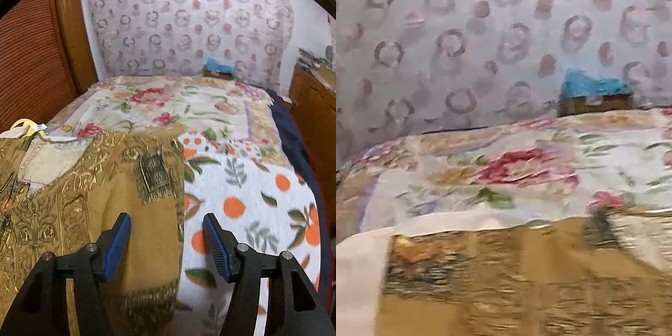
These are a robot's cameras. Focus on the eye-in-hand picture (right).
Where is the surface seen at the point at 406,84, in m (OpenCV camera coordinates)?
(-0.515, -0.445, 1.942)

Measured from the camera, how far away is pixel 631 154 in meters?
1.068

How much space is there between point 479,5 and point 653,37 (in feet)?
2.950

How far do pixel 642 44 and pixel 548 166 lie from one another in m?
1.214

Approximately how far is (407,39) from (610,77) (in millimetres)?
1064

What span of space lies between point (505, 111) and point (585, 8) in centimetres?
68.0

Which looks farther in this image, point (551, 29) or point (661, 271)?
point (551, 29)

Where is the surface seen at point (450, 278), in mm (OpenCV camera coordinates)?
(-34, 64, 227)

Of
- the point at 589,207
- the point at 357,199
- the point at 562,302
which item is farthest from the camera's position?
the point at 357,199

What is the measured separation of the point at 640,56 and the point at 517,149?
1120 millimetres

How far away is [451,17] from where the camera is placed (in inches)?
71.98

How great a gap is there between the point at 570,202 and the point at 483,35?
1285 mm

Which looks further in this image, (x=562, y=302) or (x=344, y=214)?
(x=344, y=214)

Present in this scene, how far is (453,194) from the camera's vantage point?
0.998m

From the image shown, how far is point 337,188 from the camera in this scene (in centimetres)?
112.1

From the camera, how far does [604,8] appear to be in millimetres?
1840

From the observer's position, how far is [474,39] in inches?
74.02

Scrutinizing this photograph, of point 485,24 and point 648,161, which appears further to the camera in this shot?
point 485,24

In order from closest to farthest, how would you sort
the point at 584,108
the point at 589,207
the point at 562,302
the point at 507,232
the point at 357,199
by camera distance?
the point at 562,302, the point at 507,232, the point at 589,207, the point at 357,199, the point at 584,108

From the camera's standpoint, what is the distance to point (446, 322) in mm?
195

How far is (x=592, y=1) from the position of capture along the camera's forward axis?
182.8 centimetres

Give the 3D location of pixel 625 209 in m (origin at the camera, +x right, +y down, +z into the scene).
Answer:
(0.103, 0.034, 0.318)

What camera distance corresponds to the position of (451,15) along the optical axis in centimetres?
182.0
